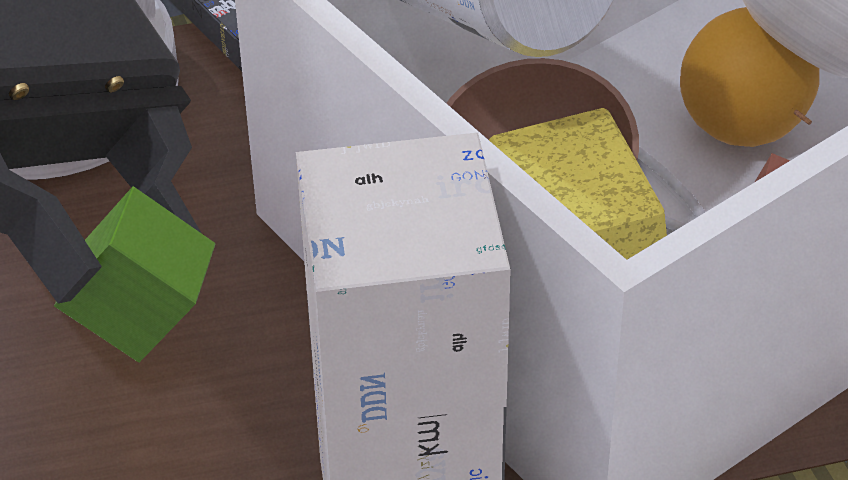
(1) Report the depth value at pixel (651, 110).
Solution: 106.3 cm
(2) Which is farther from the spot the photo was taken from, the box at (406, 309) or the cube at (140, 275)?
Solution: the box
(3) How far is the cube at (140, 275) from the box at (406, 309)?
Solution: 26.1 cm
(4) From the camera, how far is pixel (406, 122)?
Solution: 83.5 cm
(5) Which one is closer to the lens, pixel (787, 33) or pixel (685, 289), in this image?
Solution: pixel (685, 289)
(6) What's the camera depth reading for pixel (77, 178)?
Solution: 103.8 cm
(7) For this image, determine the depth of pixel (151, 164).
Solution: 53.3 cm
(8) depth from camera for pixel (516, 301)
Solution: 82.9 cm
